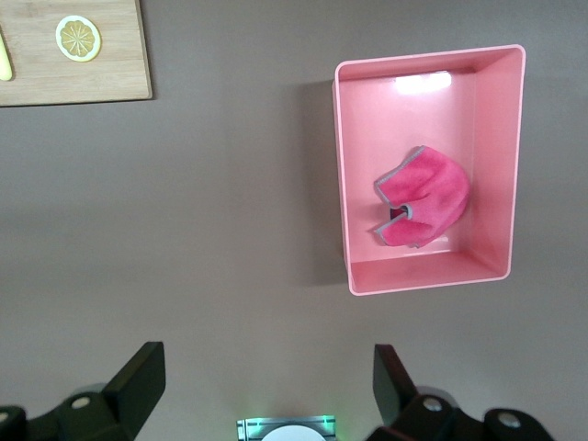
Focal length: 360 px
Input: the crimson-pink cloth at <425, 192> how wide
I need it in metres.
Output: 0.168 metres
